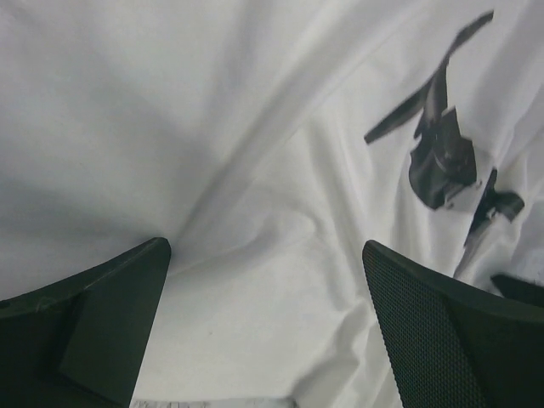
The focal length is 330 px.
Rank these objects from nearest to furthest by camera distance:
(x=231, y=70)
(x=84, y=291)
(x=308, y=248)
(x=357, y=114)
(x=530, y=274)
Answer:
(x=84, y=291), (x=231, y=70), (x=357, y=114), (x=308, y=248), (x=530, y=274)

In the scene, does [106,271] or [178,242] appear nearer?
[106,271]

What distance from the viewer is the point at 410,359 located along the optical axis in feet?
0.327

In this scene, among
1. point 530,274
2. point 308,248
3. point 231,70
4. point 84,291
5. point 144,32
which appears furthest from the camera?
point 530,274

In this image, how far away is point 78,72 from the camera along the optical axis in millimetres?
108

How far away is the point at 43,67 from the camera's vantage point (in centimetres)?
10.3

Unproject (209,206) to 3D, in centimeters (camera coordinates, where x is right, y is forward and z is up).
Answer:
(-2.6, 15.4, 0.0)

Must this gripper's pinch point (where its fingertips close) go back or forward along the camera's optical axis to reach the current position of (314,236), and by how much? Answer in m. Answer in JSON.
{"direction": "forward", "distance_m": 0.050}

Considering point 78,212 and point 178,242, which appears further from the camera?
point 178,242

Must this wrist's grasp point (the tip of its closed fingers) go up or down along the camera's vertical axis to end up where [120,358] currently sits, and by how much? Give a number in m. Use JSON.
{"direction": "down", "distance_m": 0.030}

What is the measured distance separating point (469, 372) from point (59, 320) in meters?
0.091

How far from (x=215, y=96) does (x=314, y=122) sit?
2.16 inches

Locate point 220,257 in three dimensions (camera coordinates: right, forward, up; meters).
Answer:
(-0.023, 0.169, -0.026)

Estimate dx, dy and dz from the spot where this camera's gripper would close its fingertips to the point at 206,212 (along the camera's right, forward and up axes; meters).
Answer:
(-0.026, 0.005, 0.016)

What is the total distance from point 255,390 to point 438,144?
0.701 feet

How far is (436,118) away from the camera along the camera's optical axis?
0.707ft

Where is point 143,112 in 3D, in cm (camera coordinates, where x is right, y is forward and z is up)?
(-4.5, 12.4, 3.5)

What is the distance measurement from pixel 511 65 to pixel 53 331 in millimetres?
305

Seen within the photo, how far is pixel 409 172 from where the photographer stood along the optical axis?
0.737 ft

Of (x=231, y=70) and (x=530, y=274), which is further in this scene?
(x=530, y=274)

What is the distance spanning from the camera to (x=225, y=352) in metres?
0.200

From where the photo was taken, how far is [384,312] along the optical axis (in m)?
0.121

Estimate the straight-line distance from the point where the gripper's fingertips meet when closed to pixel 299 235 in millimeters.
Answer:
48

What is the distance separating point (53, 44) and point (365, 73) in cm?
13.7

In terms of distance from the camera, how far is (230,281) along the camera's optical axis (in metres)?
0.179

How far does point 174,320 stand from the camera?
0.558 ft

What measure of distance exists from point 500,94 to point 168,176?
0.816ft
